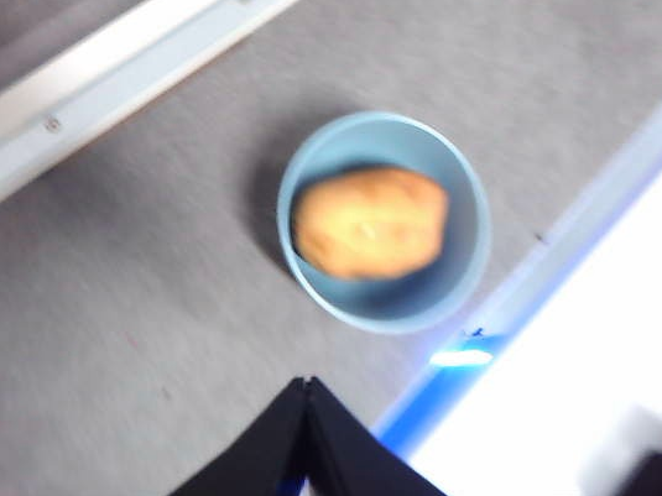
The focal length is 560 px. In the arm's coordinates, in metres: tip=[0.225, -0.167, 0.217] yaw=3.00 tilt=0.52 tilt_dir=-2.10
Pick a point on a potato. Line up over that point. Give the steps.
Potato: pixel (370, 223)
Where the gripper would land: (230, 376)
Offset right in the picture: about 0.068 m
Offset up in the picture: about 0.082 m
Picture right, in the arm's axes = (cos(yaw), sin(yaw)) = (cos(3.00), sin(3.00)) = (-0.990, 0.141)
Picture up, in the arm's axes = (-sin(yaw), cos(yaw)) = (-0.141, -0.990)
Move = offset right * picture right + offset up * picture up = 0.068 * (-0.990, 0.141) + 0.082 * (-0.141, -0.990) = (-0.079, -0.072) m
Target = tip + move = (0.225, -0.167) + (-0.079, -0.072) = (0.146, -0.239) m
Length of the move = sqrt((-0.079)^2 + (-0.072)^2) = 0.107 m
Lined up to begin with (within 0.02 m)? 0.107 >= 0.02, so no
